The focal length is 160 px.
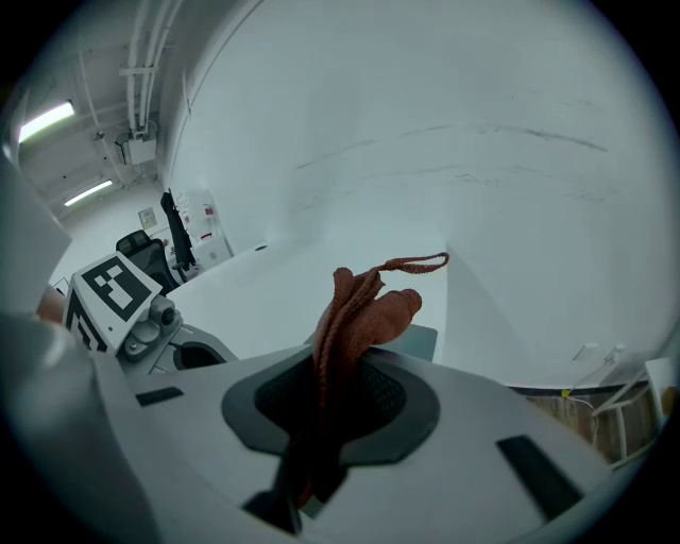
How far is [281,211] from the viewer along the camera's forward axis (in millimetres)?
741

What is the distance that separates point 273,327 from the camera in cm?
26.0

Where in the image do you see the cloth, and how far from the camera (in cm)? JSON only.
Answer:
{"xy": [359, 308], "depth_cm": 9.5}

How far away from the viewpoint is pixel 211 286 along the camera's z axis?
1.576ft

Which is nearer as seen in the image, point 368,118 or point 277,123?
point 368,118

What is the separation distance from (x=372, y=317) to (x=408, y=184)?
1.482 feet

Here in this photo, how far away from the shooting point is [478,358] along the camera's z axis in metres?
0.500

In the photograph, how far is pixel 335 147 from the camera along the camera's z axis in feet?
1.520

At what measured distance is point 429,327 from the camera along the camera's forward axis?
0.620 ft

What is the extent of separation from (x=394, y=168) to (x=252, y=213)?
838 millimetres

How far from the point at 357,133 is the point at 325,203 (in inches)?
10.54

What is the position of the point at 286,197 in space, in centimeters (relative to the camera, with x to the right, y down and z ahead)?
(-23.9, -32.0, 67.7)

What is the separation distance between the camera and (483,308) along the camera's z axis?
0.424 meters

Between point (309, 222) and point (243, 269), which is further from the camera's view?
point (309, 222)

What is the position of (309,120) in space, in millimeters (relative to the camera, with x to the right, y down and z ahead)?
(-105, -528, 454)

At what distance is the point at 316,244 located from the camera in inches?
24.31

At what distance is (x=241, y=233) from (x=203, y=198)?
0.608 m

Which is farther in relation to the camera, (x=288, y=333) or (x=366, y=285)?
(x=288, y=333)
